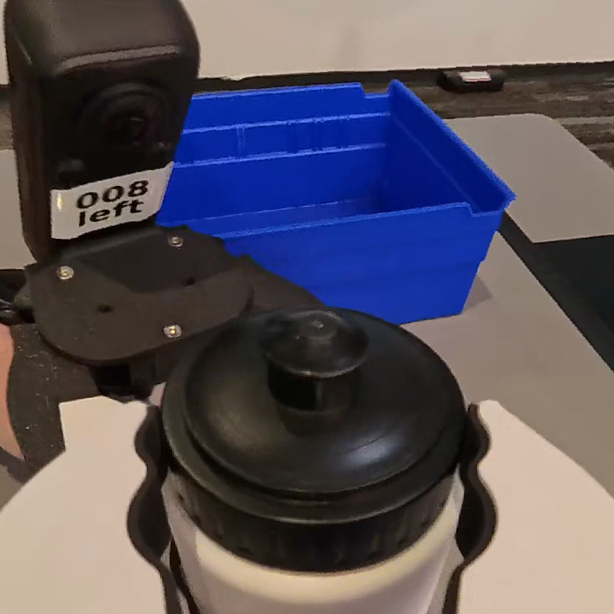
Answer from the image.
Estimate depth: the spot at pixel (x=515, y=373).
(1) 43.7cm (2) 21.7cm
(1)
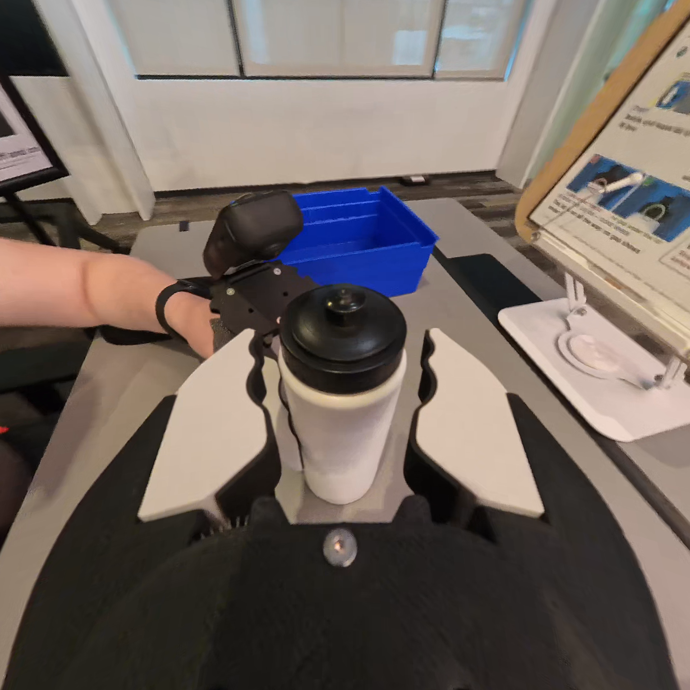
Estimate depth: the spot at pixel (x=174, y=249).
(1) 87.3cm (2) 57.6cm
(2)
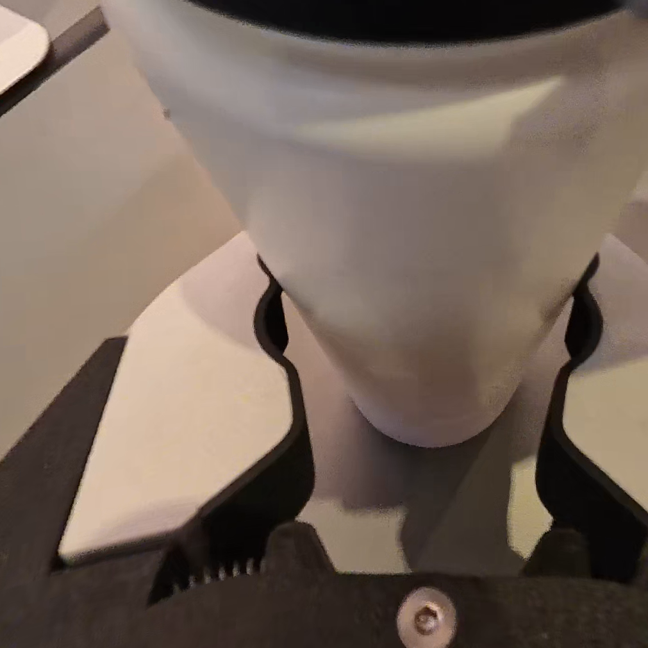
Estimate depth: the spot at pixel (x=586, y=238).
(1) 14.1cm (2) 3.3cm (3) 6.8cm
(3)
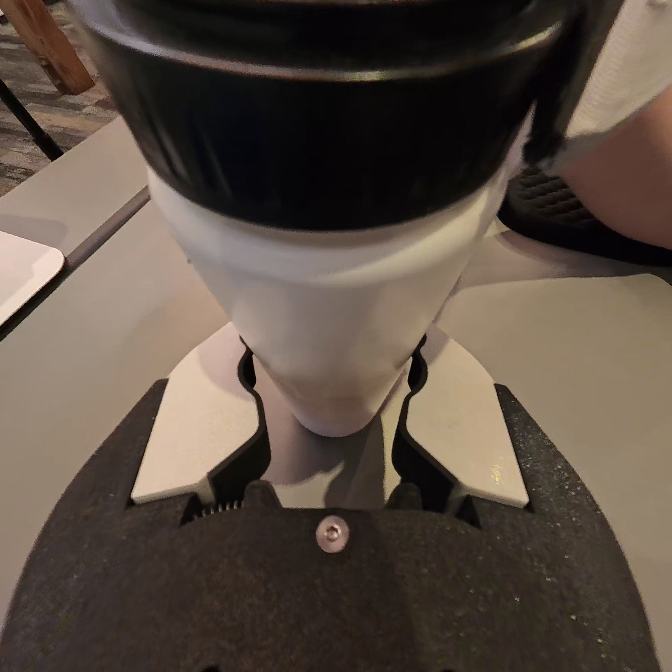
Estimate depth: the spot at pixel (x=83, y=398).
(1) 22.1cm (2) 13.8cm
(1)
